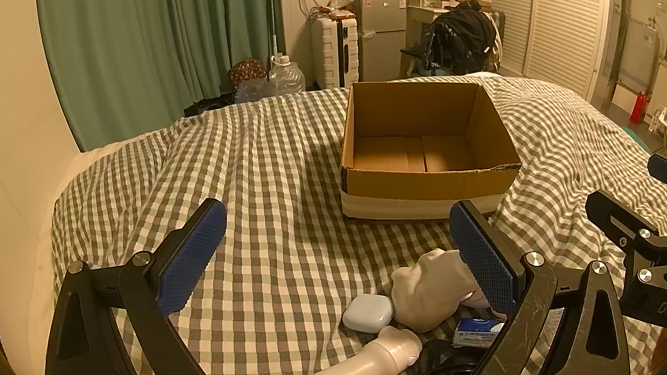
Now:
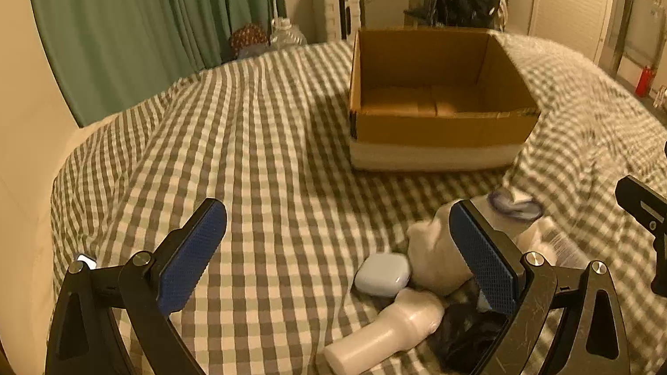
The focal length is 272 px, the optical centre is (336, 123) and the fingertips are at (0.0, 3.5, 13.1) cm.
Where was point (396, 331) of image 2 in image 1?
[377, 362]
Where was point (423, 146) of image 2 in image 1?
[408, 199]
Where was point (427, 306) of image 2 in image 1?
[407, 342]
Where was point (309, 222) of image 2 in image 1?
[302, 265]
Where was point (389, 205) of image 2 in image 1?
[376, 251]
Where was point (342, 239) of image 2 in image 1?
[331, 282]
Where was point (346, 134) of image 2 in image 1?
[339, 184]
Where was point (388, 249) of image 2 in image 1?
[374, 290]
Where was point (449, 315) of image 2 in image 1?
[426, 350]
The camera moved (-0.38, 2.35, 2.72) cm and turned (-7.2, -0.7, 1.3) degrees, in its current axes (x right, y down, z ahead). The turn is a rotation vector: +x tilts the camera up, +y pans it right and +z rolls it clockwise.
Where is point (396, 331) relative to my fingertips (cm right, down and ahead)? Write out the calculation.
Same point in image 1: (377, 362)
Lens distortion: too large to triangulate
Depth by eye ≈ 15.6 cm
Right of the camera ≈ 4.4 cm
Down from the camera ≈ 15.5 cm
From the fingertips = (right, down, depth) − fingertips = (4.4, 15.5, 15.6) − (0.0, 3.5, 13.1) = (4.4, 12.0, 2.5) cm
Would the fingertips close on that exact spot? no
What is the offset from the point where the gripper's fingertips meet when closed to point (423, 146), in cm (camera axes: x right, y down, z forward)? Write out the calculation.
Same point in image 1: (408, 199)
Lens distortion: too large to triangulate
Depth by eye ≈ 27.6 cm
Right of the camera ≈ 9.1 cm
Down from the camera ≈ 2.4 cm
From the fingertips = (right, down, depth) − fingertips = (9.1, 2.4, 27.6) − (0.0, 3.5, 13.1) = (9.1, -1.1, 14.5) cm
Would the fingertips close on that exact spot? no
